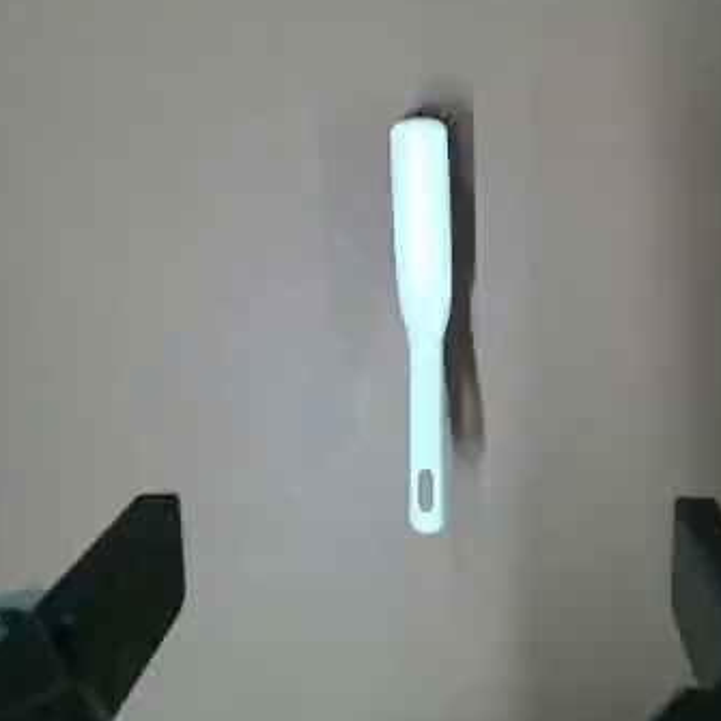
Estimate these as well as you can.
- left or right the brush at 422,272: left
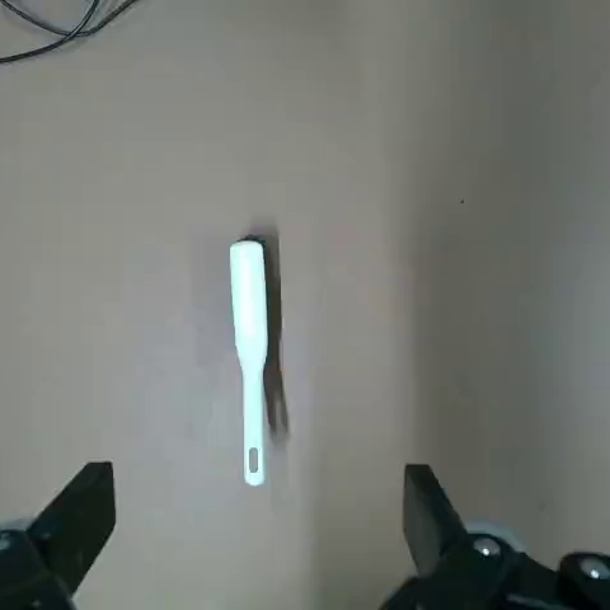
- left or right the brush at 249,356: left
